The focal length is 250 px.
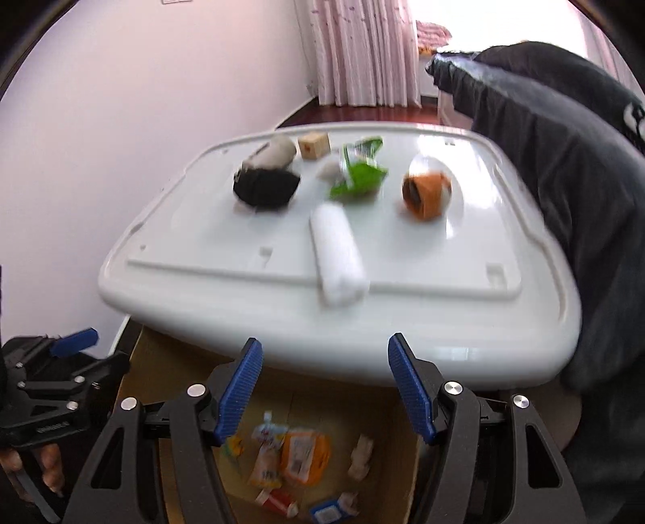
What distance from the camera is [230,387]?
0.076m

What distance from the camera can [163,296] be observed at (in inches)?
9.08

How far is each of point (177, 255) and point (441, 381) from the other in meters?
0.310

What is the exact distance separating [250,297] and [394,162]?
0.275 metres

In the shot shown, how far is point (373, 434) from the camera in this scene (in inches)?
15.88

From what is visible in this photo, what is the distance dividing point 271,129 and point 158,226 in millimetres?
1206

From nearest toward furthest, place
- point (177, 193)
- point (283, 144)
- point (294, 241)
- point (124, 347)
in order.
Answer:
point (294, 241)
point (283, 144)
point (177, 193)
point (124, 347)

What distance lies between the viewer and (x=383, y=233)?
0.793ft

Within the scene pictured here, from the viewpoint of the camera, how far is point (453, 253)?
0.693 ft

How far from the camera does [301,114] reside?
4.984 ft

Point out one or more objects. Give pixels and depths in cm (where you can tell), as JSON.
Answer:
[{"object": "spout pouch", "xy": [267, 456], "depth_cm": 36.9}, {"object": "small blue carton", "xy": [331, 512]}, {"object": "small wooden cube", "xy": [313, 146], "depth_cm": 33.6}, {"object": "white roll", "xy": [339, 256], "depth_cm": 19.9}, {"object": "cardboard box", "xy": [403, 427]}, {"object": "orange packet", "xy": [303, 452], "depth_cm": 38.3}]

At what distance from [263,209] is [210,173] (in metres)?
0.212

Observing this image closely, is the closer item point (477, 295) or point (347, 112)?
point (477, 295)

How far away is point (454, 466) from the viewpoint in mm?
42

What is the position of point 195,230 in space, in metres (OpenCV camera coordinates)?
(-0.177, -0.066, 0.300)

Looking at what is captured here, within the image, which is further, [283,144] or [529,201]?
[283,144]

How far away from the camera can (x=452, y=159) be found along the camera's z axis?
31.9 cm

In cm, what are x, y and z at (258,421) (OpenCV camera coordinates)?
(-14.3, 30.0, 45.1)
